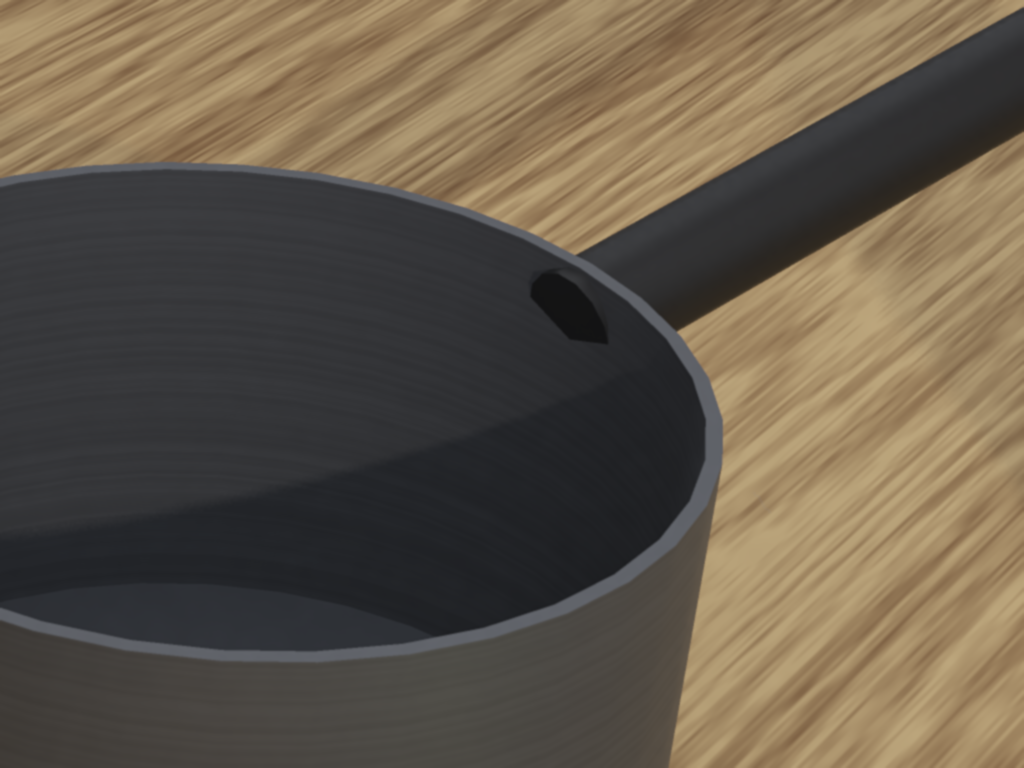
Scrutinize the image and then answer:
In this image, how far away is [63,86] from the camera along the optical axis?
1.020 meters

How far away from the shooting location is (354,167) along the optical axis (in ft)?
3.272

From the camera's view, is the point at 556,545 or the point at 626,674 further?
the point at 556,545

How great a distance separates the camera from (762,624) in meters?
0.837

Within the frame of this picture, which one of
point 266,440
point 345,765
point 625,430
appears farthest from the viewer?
point 266,440

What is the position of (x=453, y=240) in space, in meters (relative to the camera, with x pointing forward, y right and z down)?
(0.776, -0.011, -0.027)

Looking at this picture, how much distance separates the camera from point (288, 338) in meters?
0.795

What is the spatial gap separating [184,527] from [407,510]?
0.149ft

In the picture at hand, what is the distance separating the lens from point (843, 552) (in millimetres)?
864

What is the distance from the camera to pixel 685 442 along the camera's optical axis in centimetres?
73.0

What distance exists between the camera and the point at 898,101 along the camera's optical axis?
0.801 m

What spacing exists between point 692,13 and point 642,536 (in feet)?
1.199

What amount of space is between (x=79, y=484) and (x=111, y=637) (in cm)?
17.0

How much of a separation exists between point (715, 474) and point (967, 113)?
138 millimetres

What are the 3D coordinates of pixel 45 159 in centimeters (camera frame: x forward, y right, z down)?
(98.5, -11.1, -5.4)

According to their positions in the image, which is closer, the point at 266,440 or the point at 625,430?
the point at 625,430

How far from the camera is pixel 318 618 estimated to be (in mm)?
815

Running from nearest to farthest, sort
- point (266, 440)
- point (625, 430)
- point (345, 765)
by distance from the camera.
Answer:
point (345, 765) → point (625, 430) → point (266, 440)

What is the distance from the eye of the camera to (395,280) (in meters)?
0.784

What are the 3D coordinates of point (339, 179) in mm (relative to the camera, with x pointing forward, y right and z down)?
(780, -33, -39)

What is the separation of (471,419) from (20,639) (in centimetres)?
16.9

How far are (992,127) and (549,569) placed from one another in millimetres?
125
